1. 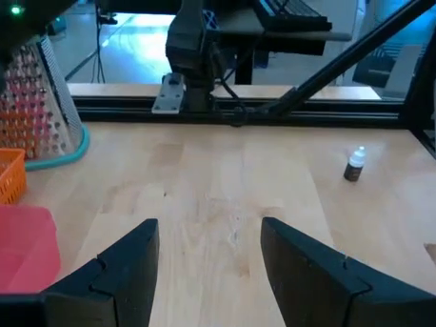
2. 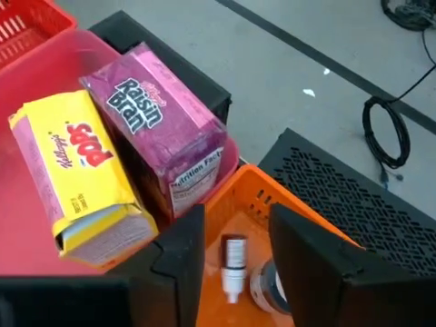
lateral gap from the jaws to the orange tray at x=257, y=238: right by 1.2 in
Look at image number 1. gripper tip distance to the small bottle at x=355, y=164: 14.3 in
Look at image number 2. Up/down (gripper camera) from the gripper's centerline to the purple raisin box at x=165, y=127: up
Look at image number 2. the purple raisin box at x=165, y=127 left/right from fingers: left by 1.2 in
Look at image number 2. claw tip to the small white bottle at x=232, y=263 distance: 4.3 in
